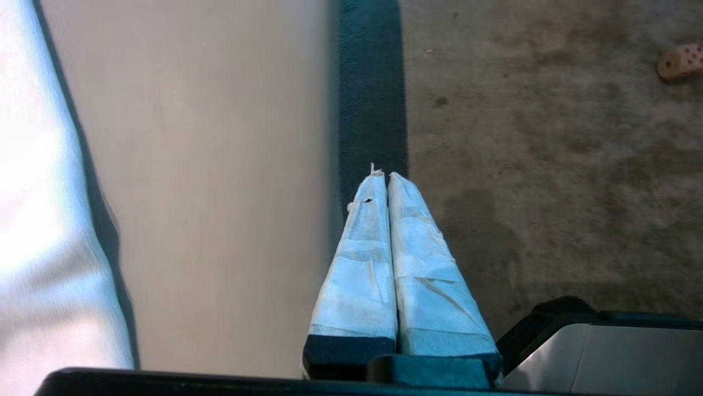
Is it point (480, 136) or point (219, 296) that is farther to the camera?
point (480, 136)

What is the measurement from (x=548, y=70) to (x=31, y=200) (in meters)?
0.806

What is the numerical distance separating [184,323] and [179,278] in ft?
0.089

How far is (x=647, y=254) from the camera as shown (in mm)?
647

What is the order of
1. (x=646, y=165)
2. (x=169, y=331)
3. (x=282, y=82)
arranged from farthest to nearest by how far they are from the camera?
(x=646, y=165), (x=282, y=82), (x=169, y=331)

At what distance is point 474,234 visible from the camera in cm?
66.2

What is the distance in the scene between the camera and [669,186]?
66.3cm

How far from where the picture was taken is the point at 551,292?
645mm

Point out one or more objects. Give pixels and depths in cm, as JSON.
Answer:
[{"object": "beige die", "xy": [680, 61], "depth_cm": 64.8}]

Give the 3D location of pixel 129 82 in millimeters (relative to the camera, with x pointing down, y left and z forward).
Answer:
(-80, 146, 231)

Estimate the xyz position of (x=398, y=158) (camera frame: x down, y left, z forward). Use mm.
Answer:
(-89, -88, 687)

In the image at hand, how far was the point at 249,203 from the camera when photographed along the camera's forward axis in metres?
0.226

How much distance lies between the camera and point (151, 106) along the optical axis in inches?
9.06

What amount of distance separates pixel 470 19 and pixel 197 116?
2.232 feet

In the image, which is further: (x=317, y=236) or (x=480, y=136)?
(x=480, y=136)

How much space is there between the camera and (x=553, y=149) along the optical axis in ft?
2.231

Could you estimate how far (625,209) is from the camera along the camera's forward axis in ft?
2.164

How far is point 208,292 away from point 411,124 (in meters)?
0.560
